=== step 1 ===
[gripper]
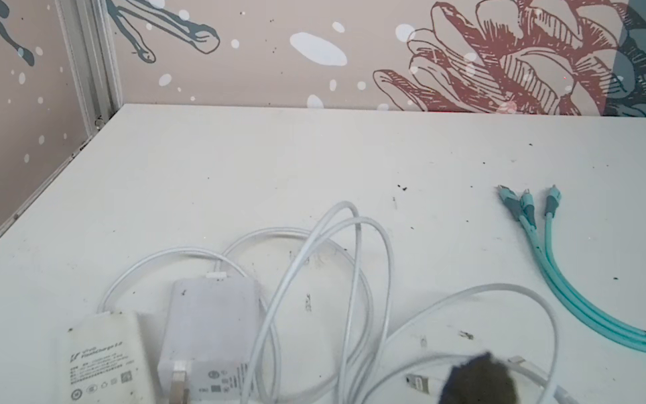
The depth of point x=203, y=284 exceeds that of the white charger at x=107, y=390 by 5 centimetres.
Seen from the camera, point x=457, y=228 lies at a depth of 35 centimetres.
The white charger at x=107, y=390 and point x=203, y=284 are 7 centimetres apart.
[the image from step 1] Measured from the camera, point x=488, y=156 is 43 centimetres away.
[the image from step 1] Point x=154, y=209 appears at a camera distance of 35 centimetres.
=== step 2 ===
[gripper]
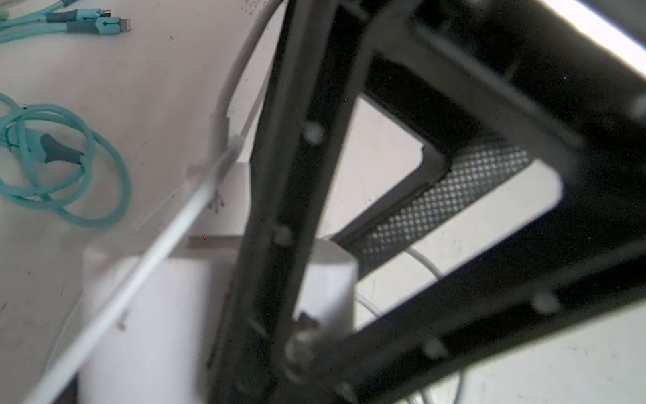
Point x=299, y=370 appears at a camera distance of 8 centimetres.
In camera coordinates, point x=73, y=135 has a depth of 21 centimetres.
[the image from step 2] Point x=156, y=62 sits 25 centimetres from the camera.
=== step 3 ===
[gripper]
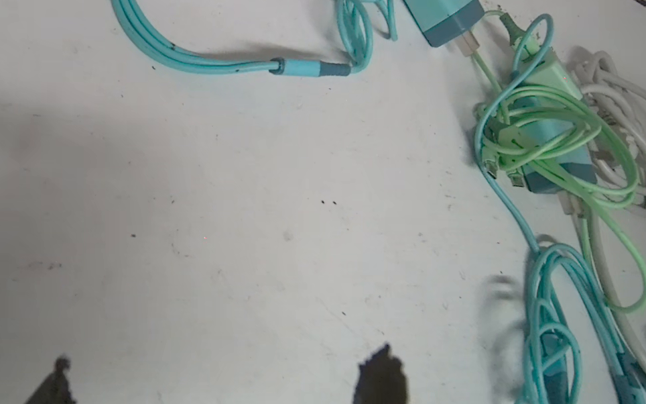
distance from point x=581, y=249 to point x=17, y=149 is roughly 37 centimetres
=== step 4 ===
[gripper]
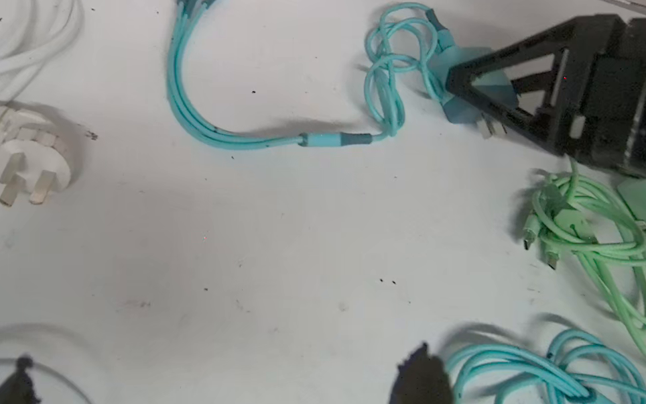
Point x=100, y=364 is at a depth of 19 centimetres.
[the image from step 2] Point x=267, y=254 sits 7 centimetres from the camera.
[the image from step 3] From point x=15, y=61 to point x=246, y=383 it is 15 centimetres.
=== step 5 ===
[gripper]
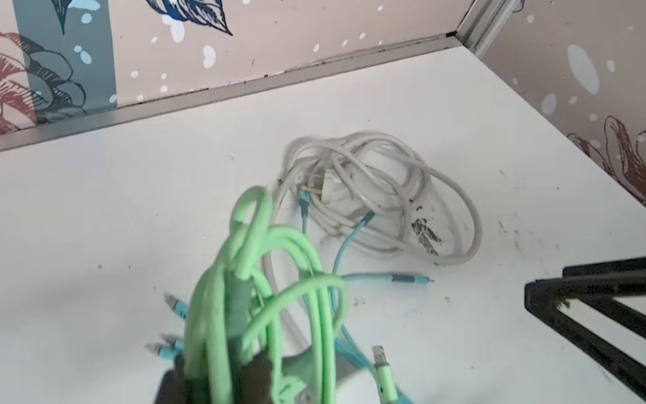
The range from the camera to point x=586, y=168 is 63 centimetres.
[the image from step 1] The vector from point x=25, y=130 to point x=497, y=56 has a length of 50 centimetres.
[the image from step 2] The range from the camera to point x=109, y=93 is 23 centimetres.
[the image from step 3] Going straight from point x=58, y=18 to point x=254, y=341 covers 15 centimetres.
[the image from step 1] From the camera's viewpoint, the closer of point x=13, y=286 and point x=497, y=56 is point x=13, y=286.
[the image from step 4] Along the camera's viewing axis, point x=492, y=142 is 35 centimetres out.
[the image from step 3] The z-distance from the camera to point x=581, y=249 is 38 centimetres.
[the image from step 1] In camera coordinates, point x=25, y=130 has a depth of 41 centimetres.
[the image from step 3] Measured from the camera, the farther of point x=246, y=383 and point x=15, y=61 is point x=246, y=383.
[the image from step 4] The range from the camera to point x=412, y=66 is 34 centimetres.
